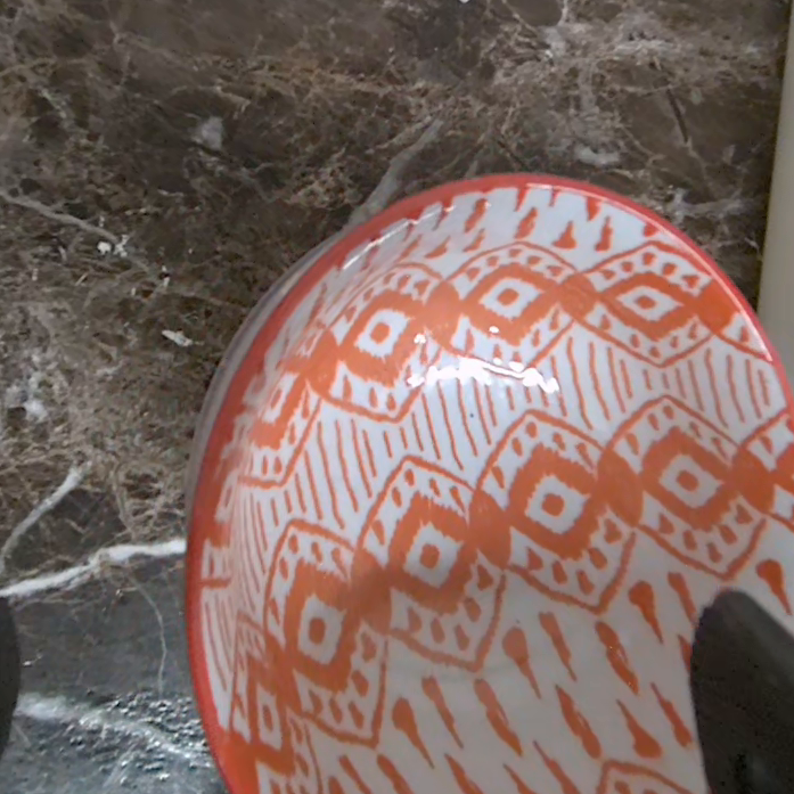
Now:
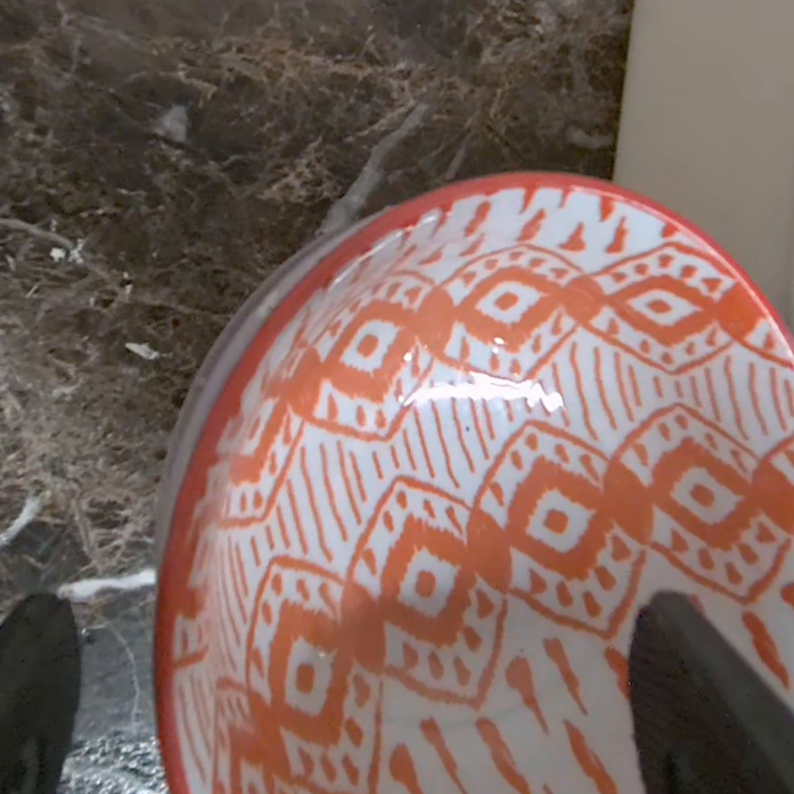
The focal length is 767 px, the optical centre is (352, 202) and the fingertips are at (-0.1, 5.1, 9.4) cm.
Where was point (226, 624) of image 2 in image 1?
[247, 572]
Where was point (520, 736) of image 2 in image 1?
[513, 697]
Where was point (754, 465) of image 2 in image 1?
[733, 451]
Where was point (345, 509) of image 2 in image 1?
[357, 483]
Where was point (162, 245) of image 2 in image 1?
[197, 242]
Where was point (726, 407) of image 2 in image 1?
[707, 397]
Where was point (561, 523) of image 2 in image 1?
[557, 506]
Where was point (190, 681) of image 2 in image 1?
[215, 601]
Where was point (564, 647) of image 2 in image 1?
[557, 620]
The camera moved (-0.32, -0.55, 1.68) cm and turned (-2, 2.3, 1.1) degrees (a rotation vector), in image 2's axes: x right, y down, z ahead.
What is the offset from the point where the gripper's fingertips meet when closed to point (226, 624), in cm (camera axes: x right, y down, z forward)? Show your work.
Match in image 1: (247, 572)
Lens distortion: small
With the camera's turn undone = (247, 572) rotated by (2, -2.3, -1.1) degrees = (224, 544)
Parallax in y = 544 − 624 = -80 px
Pixels from centre = 544 − 202 = 342 px
Depth = (focal length × move down − pixels from centre × move ahead) / parallax = (767 × (-0.55) − 342 × 1.68) / (-80) = (-421.85 − 574.56) / (-80) = -996.41 / (-80) = 12.5 cm
Right of the camera ≈ -2.0 cm
Down from the camera ≈ 6.4 cm
Offset = (right, down, depth) − fingertips = (-2.0, 6.4, 12.5) − (-0.1, 5.1, 9.4) = (-1.9, 1.3, 3.1) cm
Between the fingers? no
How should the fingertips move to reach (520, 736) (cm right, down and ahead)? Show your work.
Match in image 1: (513, 697)
Lens distortion: small
With the camera's turn undone = (513, 697) rotated by (2, -2.3, -1.1) degrees = (487, 654)
Parallax in y = 654 − 736 = -82 px
Pixels from centre = 654 − 202 = 452 px
Depth = (focal length × move down − pixels from centre × move ahead) / parallax = (767 × (-0.55) − 452 × 1.68) / (-82) = (-421.85 − 759.36) / (-82) = -1181.21 / (-82) = 14.4 cm
Right of the camera ≈ 3.2 cm
Down from the camera ≈ 9.4 cm
Offset = (right, down, depth) − fingertips = (3.2, 9.4, 14.4) − (-0.1, 5.1, 9.4) = (3.3, 4.3, 5.0) cm
Between the fingers? no
